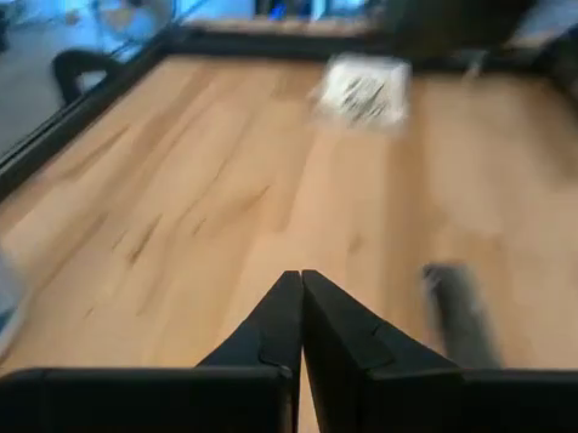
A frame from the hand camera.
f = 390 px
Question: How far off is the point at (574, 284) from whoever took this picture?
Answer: ~26.1 cm.

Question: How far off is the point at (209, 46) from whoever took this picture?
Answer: ~55.3 cm.

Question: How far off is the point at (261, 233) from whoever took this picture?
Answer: ~29.8 cm.

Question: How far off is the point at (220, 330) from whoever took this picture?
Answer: ~23.7 cm.

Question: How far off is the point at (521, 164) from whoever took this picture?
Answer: ~35.8 cm.

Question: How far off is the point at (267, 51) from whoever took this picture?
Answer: ~54.2 cm.

